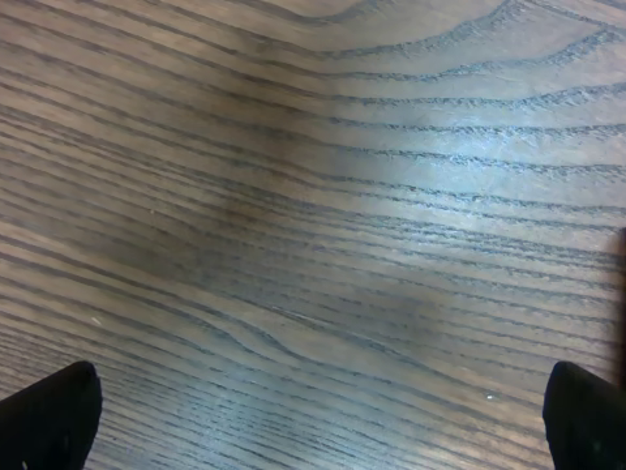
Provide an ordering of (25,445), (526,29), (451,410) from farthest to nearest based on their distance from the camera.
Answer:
1. (451,410)
2. (526,29)
3. (25,445)

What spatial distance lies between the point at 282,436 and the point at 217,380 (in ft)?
0.108

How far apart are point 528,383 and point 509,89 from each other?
0.103 meters

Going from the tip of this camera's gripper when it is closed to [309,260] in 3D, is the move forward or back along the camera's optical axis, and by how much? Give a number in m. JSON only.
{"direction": "forward", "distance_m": 0.055}

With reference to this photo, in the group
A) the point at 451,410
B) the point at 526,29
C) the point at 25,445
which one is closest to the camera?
the point at 25,445

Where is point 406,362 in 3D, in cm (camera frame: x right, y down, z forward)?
(3.4, 4.6, 15.3)

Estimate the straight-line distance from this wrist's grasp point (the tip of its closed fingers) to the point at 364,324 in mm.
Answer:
60

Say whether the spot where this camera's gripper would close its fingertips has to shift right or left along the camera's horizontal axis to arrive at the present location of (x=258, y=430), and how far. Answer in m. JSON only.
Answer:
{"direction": "left", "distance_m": 0.020}

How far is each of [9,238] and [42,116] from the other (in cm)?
4.6

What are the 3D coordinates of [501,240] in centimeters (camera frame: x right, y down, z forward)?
(6.5, 0.2, 14.5)

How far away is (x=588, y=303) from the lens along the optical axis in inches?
5.76

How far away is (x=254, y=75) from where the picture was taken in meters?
0.142

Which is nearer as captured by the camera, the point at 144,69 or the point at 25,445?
the point at 25,445

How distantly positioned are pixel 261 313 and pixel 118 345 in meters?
0.056

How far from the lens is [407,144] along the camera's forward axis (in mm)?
142

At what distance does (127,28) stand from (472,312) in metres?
0.154

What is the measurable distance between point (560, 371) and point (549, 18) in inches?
4.37

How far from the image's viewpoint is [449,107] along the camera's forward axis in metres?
0.140

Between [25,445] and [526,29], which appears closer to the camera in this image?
[25,445]

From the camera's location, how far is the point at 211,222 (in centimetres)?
15.0

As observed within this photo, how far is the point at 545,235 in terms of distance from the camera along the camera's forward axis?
14.4 cm

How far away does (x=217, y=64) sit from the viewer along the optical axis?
142 millimetres

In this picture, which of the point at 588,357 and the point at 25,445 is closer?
the point at 25,445

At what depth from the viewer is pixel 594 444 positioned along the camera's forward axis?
76mm

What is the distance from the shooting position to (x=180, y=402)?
16.1cm

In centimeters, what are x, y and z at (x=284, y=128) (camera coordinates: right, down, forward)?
(-0.9, -3.6, 14.4)

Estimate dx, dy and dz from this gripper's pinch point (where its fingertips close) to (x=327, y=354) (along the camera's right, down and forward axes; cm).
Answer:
(0.6, 1.0, 5.9)
